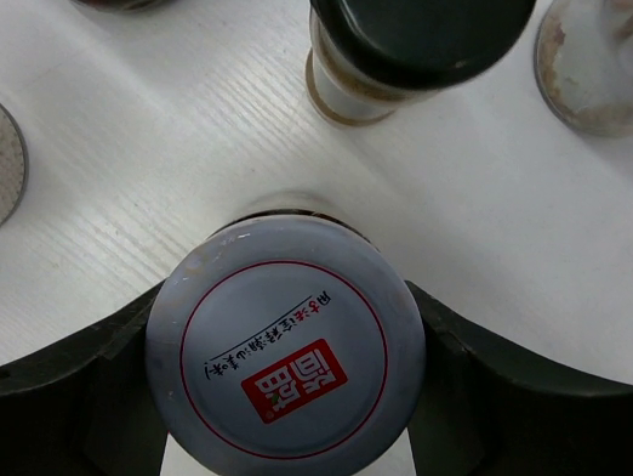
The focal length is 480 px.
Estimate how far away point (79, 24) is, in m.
0.185
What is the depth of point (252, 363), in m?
0.099
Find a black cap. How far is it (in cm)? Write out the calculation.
Position in the image: (425, 10)
Endpoints: (315, 10), (531, 10)
Span in pixels = 531 − 315 = 216 px
Actual span ≈ 3.9 cm
Depth = focal length × actual span ÷ span in pixels = 480 × 3.9 ÷ 216 = 8.7 cm
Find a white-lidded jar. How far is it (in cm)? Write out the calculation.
Position in the image: (286, 341)
Endpoints: (187, 256), (382, 451)
Span in pixels = √((382 − 187)² + (451 − 256)²) = 276 px
Actual span ≈ 5.9 cm
Depth = focal length × actual span ÷ span in pixels = 480 × 5.9 ÷ 276 = 10.3 cm
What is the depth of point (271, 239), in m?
0.098
